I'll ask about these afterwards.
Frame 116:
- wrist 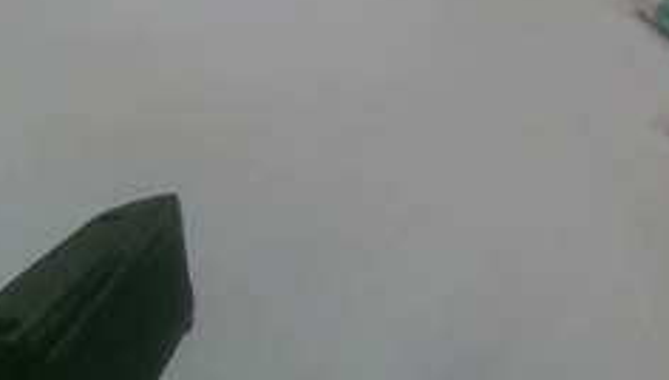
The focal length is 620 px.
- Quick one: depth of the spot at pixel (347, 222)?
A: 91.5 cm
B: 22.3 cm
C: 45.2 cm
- B
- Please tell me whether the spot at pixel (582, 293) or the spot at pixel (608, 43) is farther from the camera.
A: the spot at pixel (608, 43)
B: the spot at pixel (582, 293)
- A
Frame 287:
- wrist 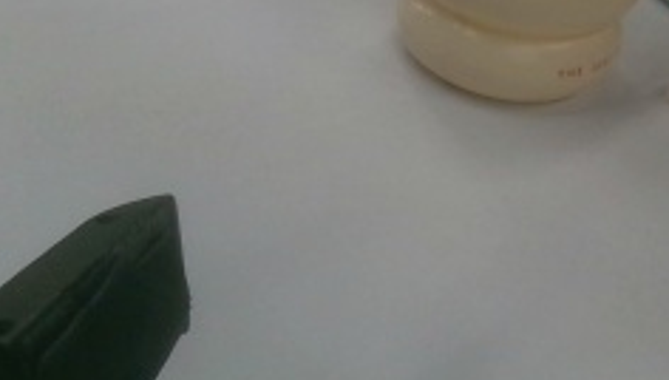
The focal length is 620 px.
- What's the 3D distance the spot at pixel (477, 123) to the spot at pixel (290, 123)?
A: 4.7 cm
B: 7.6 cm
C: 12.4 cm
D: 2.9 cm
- B
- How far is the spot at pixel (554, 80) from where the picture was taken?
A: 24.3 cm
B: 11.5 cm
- A
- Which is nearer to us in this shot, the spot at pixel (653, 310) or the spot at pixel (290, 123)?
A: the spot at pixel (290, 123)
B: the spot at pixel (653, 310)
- B
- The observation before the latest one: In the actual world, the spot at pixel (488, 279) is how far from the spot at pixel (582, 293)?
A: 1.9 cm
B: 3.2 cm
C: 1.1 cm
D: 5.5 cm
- B
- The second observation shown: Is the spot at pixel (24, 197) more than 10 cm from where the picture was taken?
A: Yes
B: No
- A
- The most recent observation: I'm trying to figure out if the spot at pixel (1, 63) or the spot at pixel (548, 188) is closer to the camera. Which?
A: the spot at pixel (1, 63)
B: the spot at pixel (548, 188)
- B
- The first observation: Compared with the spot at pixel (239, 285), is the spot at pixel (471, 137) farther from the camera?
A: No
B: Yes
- B
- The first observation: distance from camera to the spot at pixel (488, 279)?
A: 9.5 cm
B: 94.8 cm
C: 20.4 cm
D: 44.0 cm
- C
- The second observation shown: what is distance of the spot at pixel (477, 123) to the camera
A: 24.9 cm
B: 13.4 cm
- A
